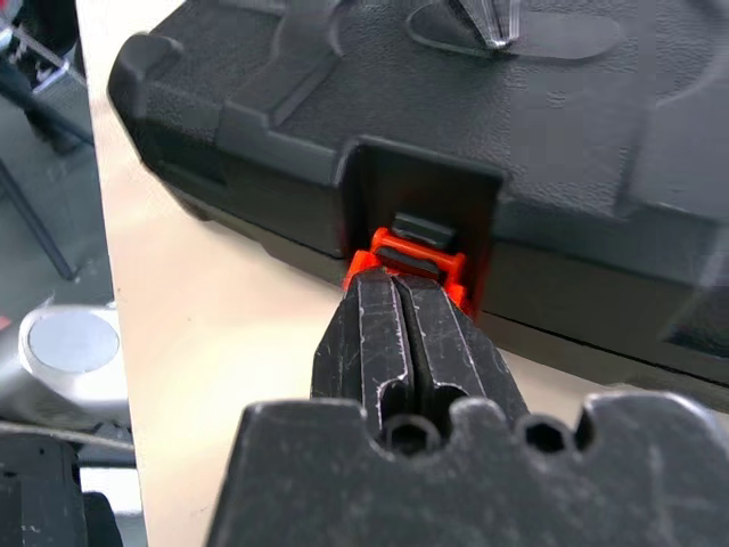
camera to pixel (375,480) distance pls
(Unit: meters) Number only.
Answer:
0.037
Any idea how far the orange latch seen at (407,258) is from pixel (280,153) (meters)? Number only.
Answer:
0.041
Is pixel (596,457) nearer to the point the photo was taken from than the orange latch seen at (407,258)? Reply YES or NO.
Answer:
YES
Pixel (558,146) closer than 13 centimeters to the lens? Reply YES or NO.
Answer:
YES
